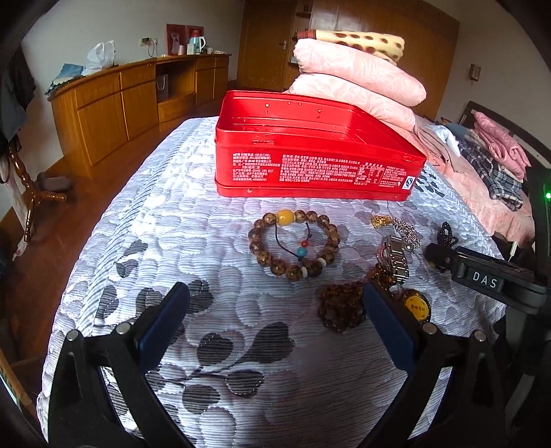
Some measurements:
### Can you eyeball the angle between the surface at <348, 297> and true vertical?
86°

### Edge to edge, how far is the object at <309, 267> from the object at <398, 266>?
0.045m

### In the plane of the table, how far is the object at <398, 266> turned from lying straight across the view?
78°

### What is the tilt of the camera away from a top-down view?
46°

